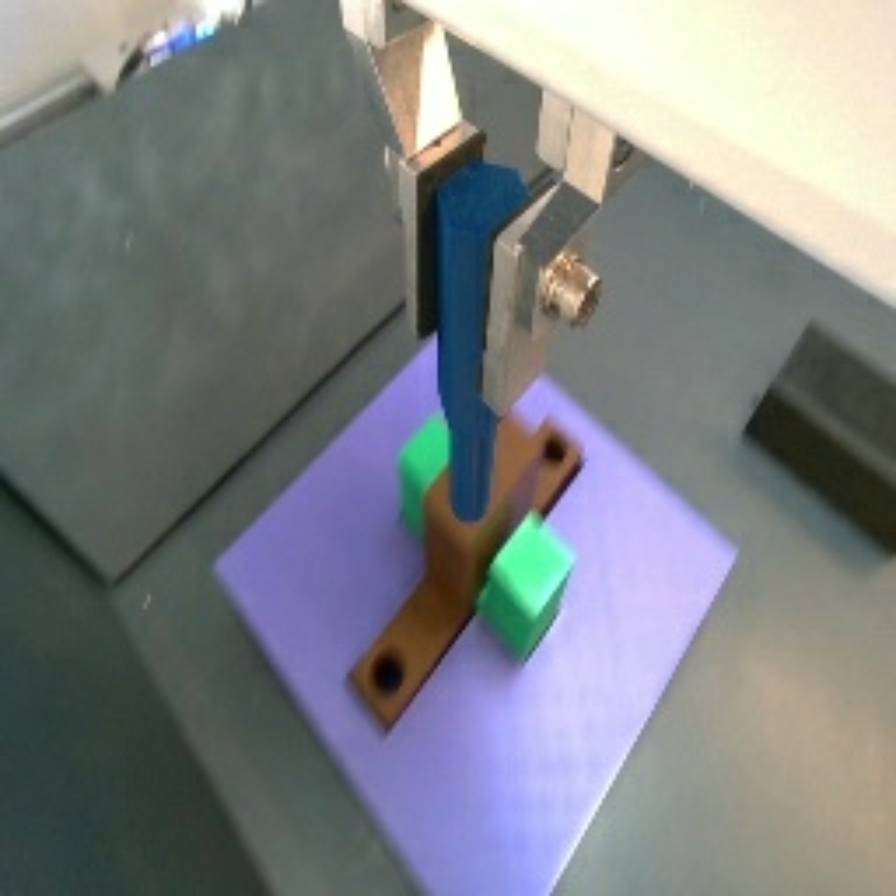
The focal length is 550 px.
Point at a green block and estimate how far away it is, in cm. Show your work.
Location: (519, 596)
Opposite edges: (493, 631), (563, 539)
Span in pixels = √((563 - 493)² + (631 - 539)²) = 116 px
Real span ≈ 6.2 cm
Distance from the camera = focal length · real span / span in pixels = 550 · 6.2 / 116 = 29.4 cm
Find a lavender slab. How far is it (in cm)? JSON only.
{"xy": [495, 771], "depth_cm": 28.4}
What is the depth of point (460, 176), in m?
0.136
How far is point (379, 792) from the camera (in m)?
0.280
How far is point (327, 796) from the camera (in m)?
0.328
